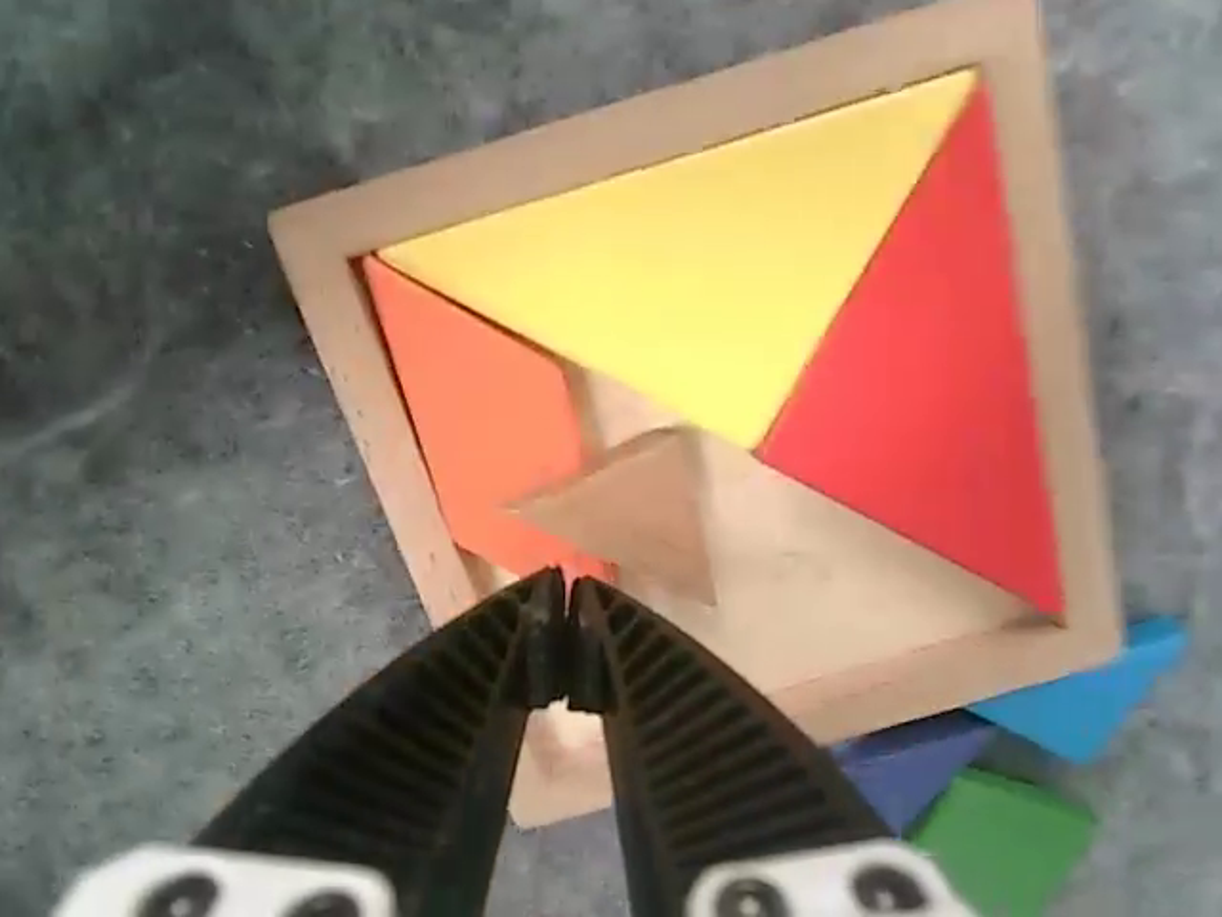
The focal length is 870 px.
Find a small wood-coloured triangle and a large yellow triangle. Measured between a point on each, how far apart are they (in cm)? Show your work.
Small wood-coloured triangle: pixel (638, 512), depth ≈ 14.7 cm
Large yellow triangle: pixel (686, 249), depth ≈ 13.6 cm
Offset in the image plane ≈ 4.3 cm
Depth offset = 14.7 − 13.6 = 1.1 cm
Distance = √(offset in the image plane² + depth offset²) = √(4.3² + 1.1²) = 4.4 cm
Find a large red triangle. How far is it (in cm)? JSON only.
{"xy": [936, 363], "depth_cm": 14.4}
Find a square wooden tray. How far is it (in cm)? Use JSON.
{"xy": [337, 249], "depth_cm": 13.4}
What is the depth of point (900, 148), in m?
0.133
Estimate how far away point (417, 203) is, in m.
0.133
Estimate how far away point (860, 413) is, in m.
0.145
